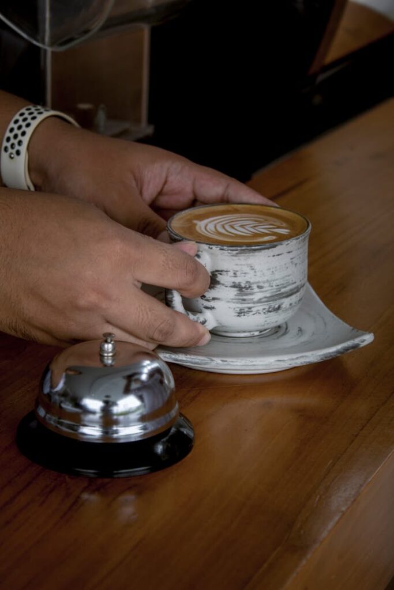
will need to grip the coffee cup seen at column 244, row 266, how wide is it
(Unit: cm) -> 8.7 centimeters
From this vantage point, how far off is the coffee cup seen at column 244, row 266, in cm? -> 73.8 centimeters
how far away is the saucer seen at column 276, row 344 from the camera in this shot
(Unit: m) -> 0.766 meters
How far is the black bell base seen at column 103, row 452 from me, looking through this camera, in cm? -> 65.7 centimeters
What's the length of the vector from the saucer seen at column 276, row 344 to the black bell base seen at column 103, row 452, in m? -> 0.155 meters
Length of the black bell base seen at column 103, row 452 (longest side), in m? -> 0.090 meters
